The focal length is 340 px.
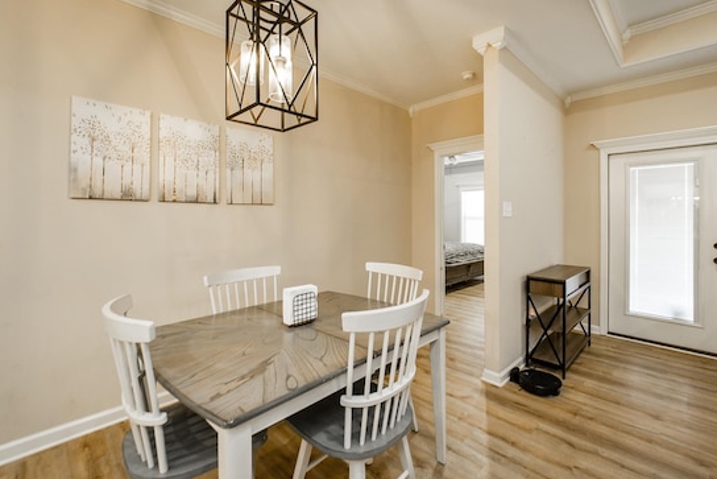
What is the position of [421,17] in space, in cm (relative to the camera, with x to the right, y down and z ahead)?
(45, -160, 236)

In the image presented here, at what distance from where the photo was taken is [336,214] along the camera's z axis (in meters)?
3.41

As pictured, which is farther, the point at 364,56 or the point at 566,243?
the point at 566,243

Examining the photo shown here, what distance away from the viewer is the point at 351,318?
105cm

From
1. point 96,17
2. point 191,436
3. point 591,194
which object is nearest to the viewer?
point 191,436

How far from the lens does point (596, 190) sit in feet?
11.7

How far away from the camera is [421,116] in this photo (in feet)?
13.6

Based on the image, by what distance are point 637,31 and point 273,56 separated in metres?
3.21

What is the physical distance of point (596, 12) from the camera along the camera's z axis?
2209mm

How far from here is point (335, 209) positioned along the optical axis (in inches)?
134

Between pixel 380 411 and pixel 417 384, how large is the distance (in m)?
1.47

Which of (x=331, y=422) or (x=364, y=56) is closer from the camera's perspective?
(x=331, y=422)

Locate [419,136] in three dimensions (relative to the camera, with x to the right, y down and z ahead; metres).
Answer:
(0.78, -1.30, 4.18)

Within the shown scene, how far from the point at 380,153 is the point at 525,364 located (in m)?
2.55

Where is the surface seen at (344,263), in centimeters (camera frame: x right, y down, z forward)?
(-14, 24, 349)

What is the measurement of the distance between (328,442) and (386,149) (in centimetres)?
325

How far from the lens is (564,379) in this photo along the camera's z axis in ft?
8.70

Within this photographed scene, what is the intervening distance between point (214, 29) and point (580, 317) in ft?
12.8

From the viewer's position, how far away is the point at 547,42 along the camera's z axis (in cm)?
263

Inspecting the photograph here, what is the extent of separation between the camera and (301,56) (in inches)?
113

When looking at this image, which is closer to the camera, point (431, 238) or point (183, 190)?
point (183, 190)

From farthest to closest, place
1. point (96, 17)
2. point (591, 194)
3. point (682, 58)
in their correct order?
point (591, 194)
point (682, 58)
point (96, 17)

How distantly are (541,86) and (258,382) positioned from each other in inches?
137
